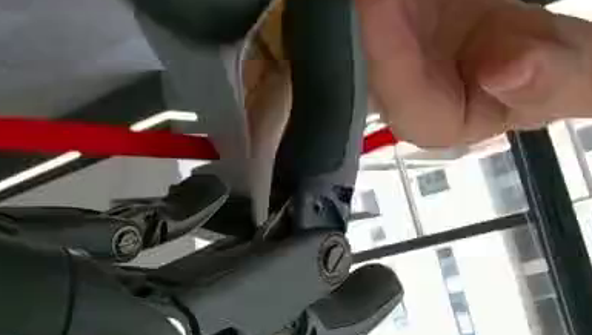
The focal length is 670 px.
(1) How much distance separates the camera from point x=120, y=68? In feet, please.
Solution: 10.1
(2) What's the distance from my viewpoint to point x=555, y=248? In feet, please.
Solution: 10.2
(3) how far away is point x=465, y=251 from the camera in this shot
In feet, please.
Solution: 11.9
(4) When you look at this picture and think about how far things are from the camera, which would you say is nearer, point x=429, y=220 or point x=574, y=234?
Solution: point x=574, y=234
